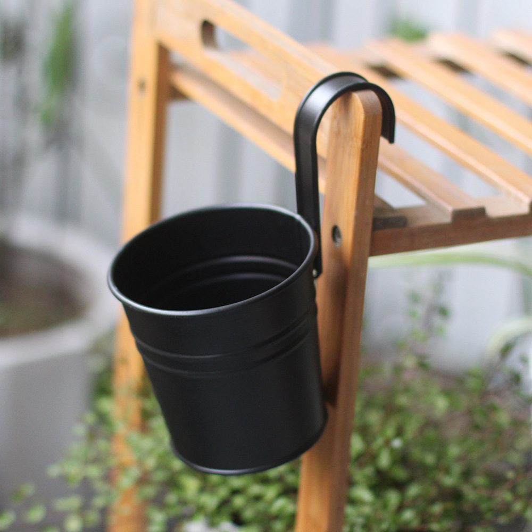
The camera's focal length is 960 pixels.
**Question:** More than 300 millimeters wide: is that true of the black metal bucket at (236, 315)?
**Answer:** nope

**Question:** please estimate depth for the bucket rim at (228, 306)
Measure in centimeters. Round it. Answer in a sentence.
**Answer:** The depth of the bucket rim at (228, 306) is 52 centimeters.

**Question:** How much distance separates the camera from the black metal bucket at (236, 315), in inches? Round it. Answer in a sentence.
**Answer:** From the lens, the black metal bucket at (236, 315) is about 21 inches away.

